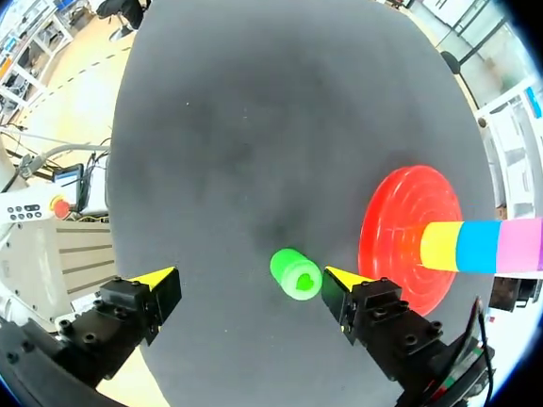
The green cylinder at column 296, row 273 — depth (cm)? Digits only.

10.5

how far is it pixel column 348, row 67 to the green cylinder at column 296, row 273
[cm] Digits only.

23.6

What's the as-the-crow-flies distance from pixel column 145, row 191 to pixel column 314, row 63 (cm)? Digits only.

22.4

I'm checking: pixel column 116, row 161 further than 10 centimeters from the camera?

Yep.

